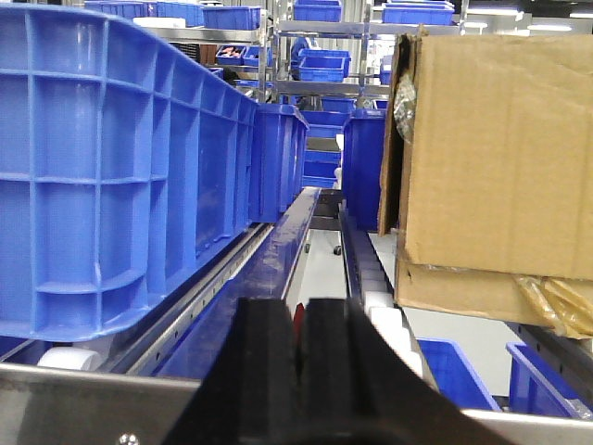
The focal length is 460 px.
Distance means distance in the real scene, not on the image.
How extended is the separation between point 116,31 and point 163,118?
7.1 centimetres

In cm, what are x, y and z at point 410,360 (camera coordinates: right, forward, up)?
(6.7, 26.7, -8.7)

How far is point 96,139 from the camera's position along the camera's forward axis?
0.226 meters

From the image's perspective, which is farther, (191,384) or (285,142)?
(285,142)

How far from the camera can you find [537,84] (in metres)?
0.295

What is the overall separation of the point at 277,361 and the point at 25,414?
0.164 meters

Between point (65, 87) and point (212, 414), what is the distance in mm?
193

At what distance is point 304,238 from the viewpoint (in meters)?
0.474

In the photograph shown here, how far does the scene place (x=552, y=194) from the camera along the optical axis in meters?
0.299

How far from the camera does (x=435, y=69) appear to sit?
0.303 metres

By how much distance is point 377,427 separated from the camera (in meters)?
0.066

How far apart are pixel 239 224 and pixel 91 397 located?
38.7cm

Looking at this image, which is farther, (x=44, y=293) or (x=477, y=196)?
(x=477, y=196)

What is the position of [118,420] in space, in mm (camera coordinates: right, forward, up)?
(-76, 202, -92)

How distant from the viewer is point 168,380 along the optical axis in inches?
7.88

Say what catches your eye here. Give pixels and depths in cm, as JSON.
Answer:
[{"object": "cardboard box", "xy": [500, 158], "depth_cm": 30.2}]

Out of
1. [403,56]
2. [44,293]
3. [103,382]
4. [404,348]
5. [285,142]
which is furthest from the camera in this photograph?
[285,142]

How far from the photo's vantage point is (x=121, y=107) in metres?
0.237
